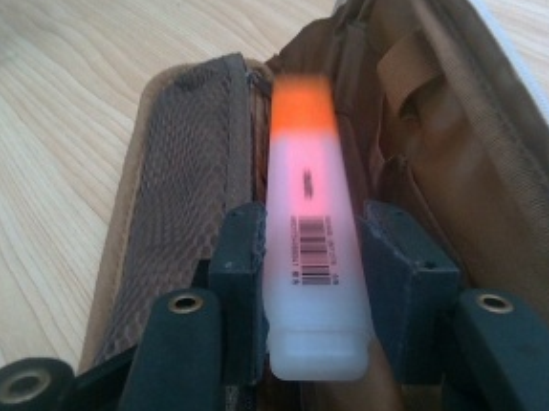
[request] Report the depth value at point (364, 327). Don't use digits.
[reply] eight centimetres
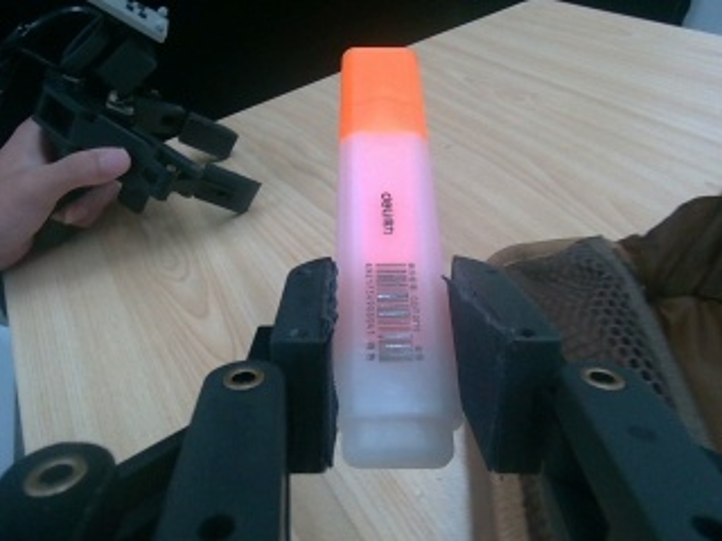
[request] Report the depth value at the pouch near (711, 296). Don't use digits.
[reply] twenty-one centimetres
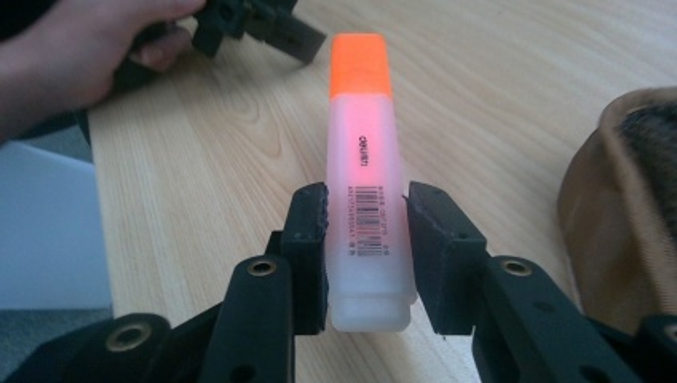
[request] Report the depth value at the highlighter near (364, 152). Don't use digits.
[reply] ten centimetres
